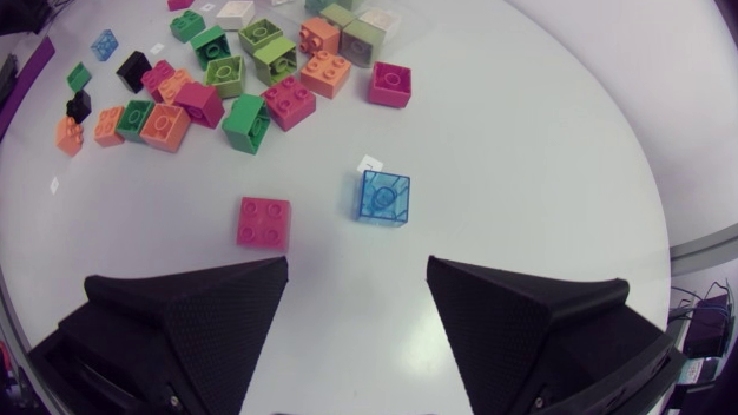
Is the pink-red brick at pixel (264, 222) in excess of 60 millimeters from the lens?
yep
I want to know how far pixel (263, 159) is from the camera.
185 millimeters
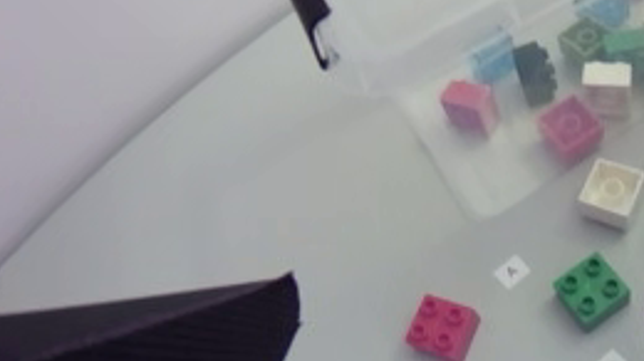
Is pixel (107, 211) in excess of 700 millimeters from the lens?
nope
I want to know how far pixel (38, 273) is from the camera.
549 millimeters
